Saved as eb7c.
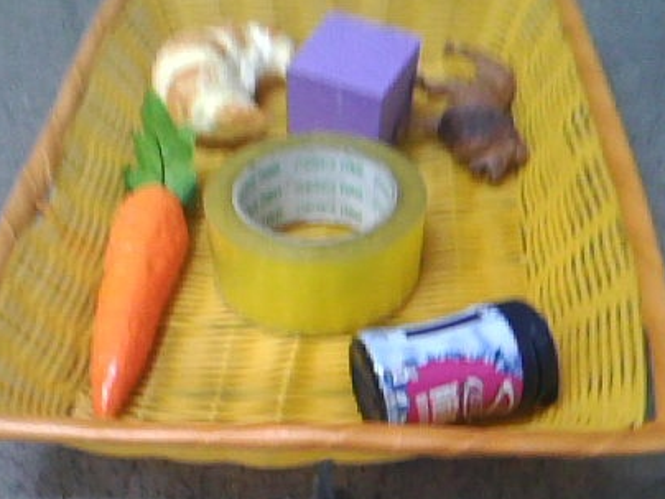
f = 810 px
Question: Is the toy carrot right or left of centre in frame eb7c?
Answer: left

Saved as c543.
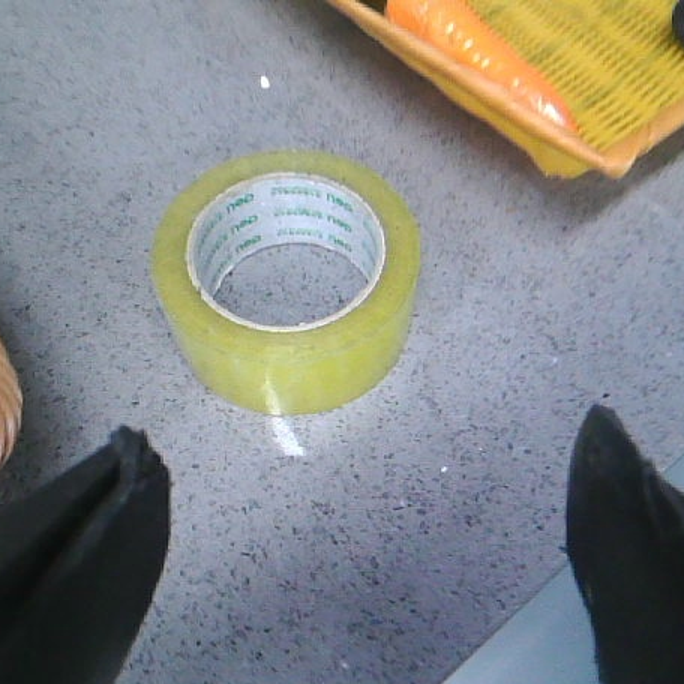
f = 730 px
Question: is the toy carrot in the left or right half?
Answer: right

